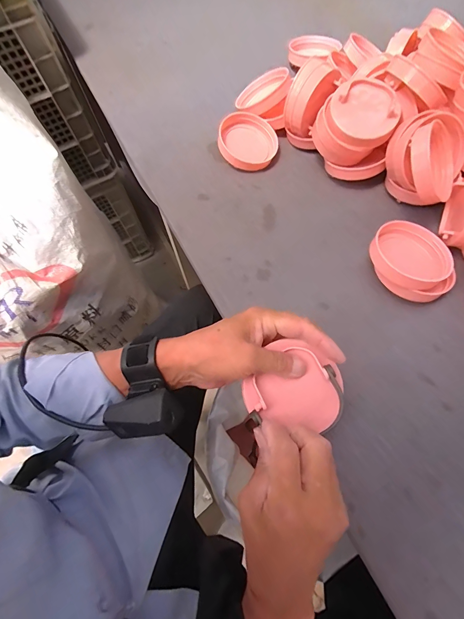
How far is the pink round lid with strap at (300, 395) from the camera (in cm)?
29.3
